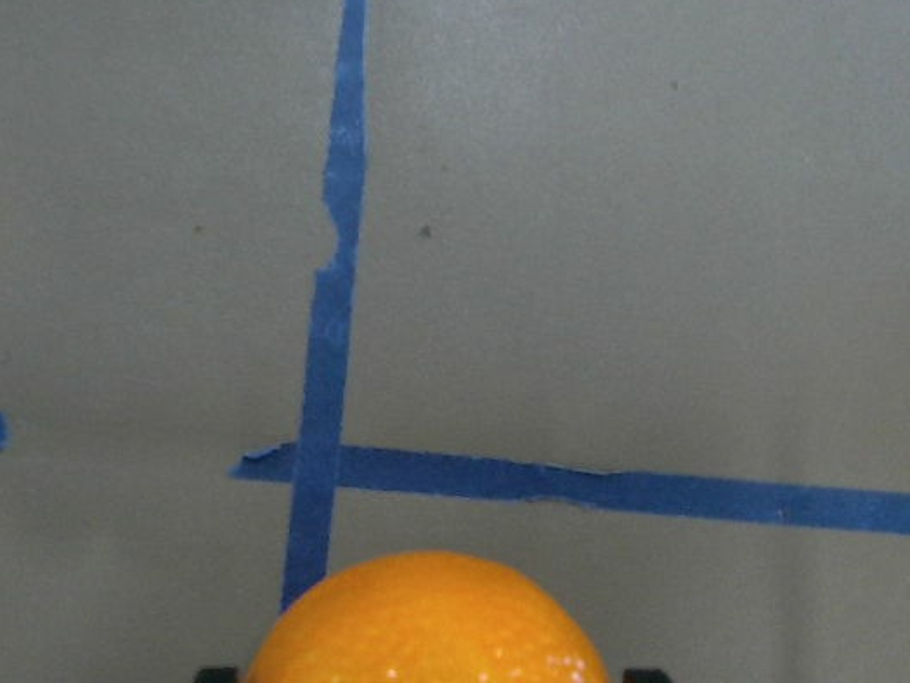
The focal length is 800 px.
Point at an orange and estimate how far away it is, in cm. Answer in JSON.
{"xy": [425, 614], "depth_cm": 16.2}
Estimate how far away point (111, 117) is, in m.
0.194
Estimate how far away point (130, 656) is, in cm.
18.1
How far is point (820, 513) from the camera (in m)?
0.193
